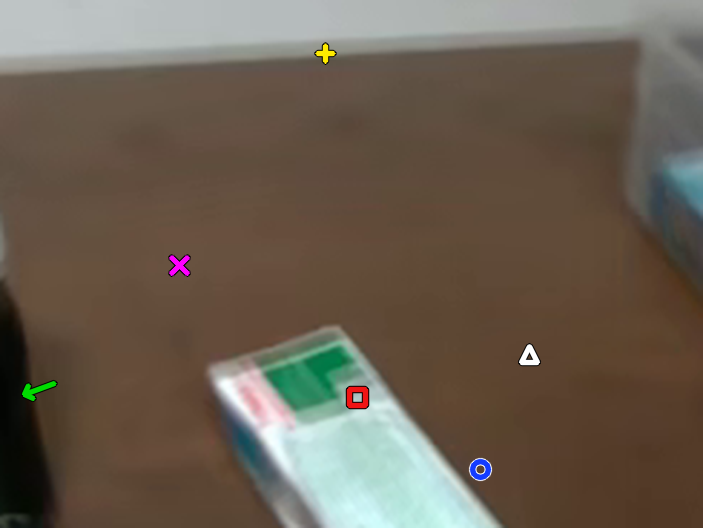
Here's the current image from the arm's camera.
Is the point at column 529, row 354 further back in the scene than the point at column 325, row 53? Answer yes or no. no
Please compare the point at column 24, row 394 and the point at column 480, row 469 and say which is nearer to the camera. the point at column 24, row 394
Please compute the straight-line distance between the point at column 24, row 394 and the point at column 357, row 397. approximately 10.2 centimetres
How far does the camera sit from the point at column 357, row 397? approximately 32.2 centimetres
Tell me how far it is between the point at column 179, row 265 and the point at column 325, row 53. approximately 24.8 centimetres
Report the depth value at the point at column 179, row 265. approximately 43.2 centimetres
